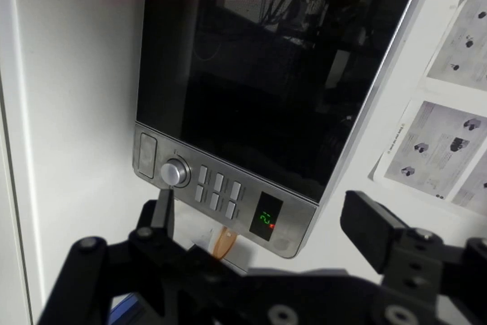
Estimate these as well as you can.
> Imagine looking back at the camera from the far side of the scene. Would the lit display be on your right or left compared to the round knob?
Left.
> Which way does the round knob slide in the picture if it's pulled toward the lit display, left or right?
Right.
